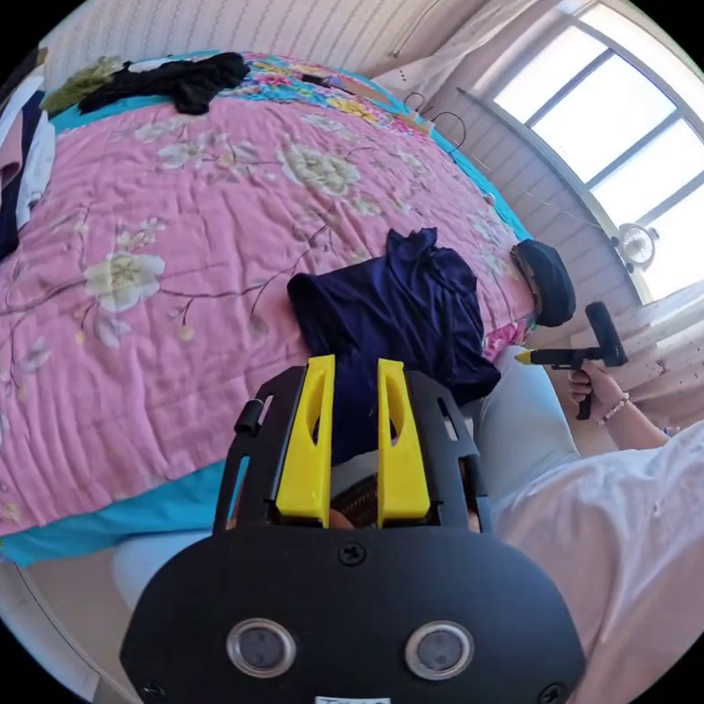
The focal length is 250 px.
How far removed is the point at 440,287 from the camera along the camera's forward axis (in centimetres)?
42.3

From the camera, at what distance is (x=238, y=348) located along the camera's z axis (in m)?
0.254

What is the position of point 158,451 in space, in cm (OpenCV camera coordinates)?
(-19.0, 9.5, 19.0)

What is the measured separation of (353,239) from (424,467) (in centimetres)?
39.7

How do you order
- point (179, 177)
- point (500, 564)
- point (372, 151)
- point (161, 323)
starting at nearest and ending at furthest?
point (500, 564) → point (161, 323) → point (179, 177) → point (372, 151)

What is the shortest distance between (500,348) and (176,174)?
757mm

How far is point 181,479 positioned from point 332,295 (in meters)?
0.283

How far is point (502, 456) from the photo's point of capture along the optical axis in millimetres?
374

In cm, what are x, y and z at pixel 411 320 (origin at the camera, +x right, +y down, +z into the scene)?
(8.9, -4.8, 36.9)

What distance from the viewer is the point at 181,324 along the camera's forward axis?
236 mm

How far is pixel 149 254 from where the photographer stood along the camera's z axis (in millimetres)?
235

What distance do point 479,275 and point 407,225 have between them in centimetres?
20.6

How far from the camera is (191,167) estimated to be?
318mm

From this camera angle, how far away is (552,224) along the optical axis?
1191 millimetres

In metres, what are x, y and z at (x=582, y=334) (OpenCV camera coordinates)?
(1.468, -0.121, 1.181)

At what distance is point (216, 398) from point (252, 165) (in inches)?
17.18

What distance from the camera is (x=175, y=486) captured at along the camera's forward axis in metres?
0.198

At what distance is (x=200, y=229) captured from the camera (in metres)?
0.285

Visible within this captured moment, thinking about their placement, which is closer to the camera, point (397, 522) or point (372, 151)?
point (397, 522)

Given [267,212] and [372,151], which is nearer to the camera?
[267,212]

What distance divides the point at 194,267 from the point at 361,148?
57.7 cm

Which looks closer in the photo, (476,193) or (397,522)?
(397,522)

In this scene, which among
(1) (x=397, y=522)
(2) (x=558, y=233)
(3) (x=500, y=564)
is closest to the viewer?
(3) (x=500, y=564)
